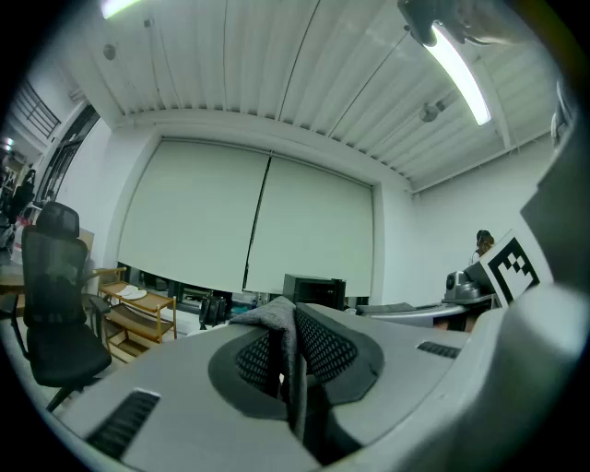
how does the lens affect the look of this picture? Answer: it's a wide fisheye view, with curved lines and dark corners.
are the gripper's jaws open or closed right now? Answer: they look mostly closed, pinching a piece of dark grey fabric.
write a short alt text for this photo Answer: fisheye view of a gripper holding grey fabric in a room
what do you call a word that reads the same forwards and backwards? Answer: a palindrome
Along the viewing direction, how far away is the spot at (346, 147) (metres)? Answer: 1.81m
